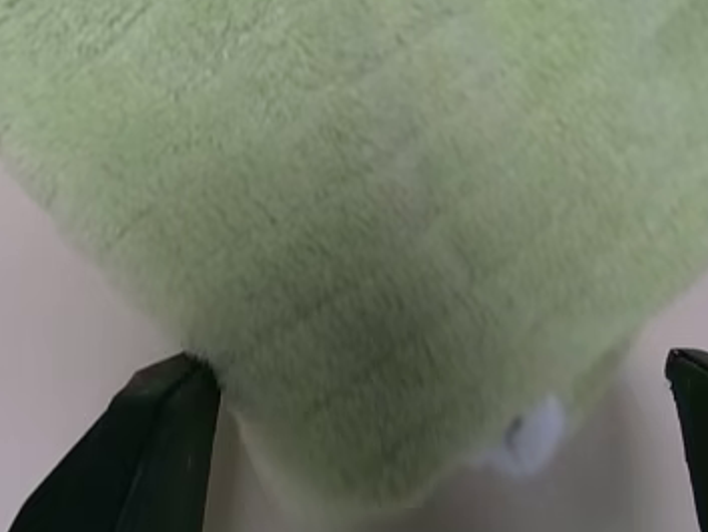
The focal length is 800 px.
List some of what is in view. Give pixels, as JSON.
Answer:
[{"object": "green towel", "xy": [414, 143]}]

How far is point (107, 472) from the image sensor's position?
8.3cm

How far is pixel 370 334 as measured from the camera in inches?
4.84

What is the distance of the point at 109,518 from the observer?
76 millimetres

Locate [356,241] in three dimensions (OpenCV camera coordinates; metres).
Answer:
(0.000, -0.004, 0.123)

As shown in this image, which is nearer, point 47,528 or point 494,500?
point 47,528

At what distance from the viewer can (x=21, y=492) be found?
14.5 centimetres

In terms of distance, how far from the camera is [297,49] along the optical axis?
0.131 meters

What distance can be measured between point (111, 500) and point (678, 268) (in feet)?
0.342

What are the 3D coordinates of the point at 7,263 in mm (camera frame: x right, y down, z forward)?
(-69, 0, 157)

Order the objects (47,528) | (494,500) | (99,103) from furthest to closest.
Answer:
1. (494,500)
2. (99,103)
3. (47,528)

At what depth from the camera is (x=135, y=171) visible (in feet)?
0.411

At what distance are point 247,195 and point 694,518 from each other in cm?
11.5

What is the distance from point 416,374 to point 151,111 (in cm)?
5.9

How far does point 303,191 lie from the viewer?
4.91 inches

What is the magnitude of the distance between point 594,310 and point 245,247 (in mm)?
60

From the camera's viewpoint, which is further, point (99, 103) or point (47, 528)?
point (99, 103)

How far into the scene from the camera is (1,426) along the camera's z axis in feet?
0.484
